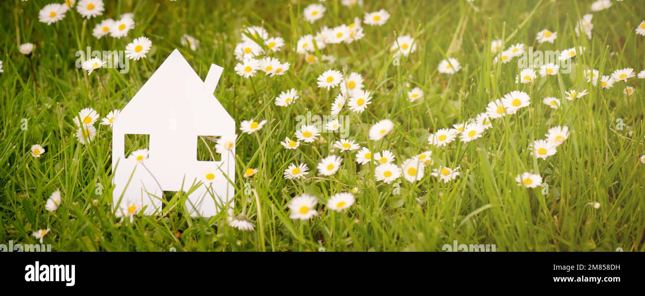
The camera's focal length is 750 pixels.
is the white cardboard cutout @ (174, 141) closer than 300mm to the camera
No.
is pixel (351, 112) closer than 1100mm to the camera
Yes.
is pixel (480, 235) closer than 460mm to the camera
No.
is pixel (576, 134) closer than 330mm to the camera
No.
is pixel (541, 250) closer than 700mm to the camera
Yes.
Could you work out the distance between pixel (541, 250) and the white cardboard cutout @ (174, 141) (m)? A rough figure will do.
Best guess: 0.29m.
